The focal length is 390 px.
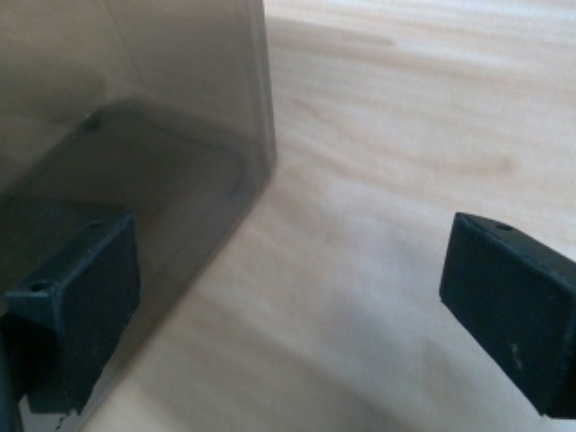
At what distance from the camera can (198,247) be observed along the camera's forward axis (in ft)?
0.50

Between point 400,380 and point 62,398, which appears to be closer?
point 62,398

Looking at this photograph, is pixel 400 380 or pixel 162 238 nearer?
pixel 400 380

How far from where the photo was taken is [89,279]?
0.07m

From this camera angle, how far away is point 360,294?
0.14 metres

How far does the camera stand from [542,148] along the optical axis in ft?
0.52

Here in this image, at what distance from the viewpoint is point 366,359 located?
123 mm

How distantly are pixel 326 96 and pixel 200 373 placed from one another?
13.8cm

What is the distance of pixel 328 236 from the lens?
0.489 ft

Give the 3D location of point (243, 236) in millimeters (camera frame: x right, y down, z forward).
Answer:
(-18, 8, 154)

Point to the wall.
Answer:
(193, 65)

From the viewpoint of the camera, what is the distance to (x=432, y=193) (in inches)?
6.06

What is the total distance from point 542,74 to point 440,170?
71 millimetres

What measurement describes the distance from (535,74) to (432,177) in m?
0.07

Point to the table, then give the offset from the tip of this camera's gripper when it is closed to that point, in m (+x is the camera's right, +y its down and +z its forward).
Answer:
[447,116], offset (0.070, -0.049, 0.062)

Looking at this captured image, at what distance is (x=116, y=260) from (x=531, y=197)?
0.464 feet

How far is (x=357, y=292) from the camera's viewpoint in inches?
5.33

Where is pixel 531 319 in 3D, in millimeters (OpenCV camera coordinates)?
(42, 18, 71)

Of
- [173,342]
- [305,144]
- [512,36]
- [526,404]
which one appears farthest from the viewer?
[512,36]
